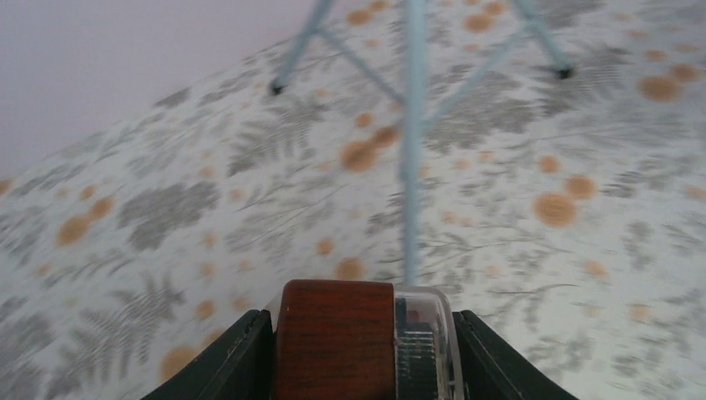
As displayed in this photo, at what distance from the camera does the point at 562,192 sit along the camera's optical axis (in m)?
0.375

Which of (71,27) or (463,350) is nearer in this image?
(463,350)

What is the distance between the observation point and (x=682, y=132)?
389 mm

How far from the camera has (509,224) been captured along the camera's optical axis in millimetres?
367

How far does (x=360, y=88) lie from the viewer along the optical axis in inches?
19.22

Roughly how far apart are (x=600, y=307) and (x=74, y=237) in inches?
22.72

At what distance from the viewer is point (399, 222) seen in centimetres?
38.6

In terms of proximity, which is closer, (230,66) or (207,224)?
(207,224)

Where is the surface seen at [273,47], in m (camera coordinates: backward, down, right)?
(-0.557, -0.234, -0.126)

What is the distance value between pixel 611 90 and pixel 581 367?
323 millimetres

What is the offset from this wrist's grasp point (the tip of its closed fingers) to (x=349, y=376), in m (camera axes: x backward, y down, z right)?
(0.015, 0.005, -0.003)

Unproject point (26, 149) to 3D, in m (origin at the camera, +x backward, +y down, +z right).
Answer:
(-0.490, -0.068, -0.451)

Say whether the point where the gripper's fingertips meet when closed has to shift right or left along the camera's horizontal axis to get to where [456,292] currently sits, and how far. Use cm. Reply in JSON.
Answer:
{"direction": "right", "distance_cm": 9.5}

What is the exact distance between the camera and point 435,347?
0.280ft

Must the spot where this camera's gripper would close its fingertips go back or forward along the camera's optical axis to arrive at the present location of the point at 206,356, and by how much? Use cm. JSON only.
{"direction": "back", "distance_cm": 2.8}

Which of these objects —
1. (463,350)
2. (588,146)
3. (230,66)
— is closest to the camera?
(463,350)

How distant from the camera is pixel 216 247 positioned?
0.402 meters

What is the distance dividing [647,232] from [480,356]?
0.378 metres

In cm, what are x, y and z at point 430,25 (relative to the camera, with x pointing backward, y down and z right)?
(-53.0, -25.6, 11.3)

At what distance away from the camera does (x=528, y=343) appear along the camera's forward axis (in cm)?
31.3

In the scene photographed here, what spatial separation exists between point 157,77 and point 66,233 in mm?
239

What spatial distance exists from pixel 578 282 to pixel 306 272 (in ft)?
0.853

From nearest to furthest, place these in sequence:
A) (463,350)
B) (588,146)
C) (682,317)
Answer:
(463,350)
(682,317)
(588,146)

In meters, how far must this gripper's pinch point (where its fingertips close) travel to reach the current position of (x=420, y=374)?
0.020

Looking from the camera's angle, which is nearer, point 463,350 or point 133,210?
point 463,350

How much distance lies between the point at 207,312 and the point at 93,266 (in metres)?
0.162

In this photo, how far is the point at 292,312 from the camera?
0.287 feet
